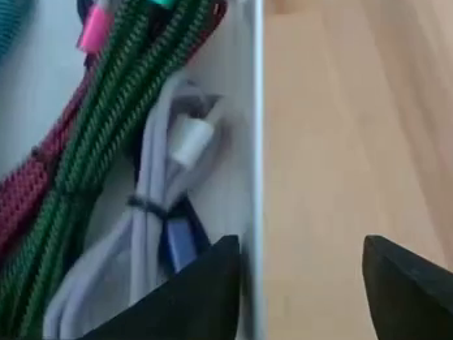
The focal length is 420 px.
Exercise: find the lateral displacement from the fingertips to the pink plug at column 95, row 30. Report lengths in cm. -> left 7.1
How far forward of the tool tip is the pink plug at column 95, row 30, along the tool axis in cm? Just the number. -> 6.0
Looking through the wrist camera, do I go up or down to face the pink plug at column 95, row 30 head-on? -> up
